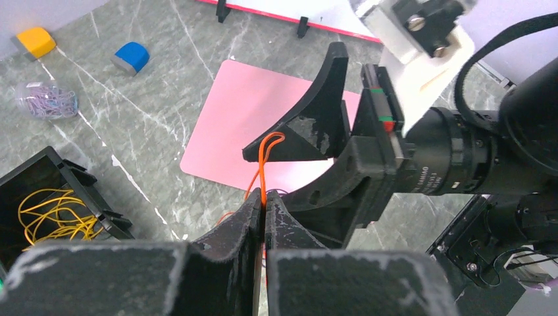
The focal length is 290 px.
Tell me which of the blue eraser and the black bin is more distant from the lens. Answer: the blue eraser
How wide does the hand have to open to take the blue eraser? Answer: 5.5 centimeters
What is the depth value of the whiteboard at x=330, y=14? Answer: 48.6 centimeters
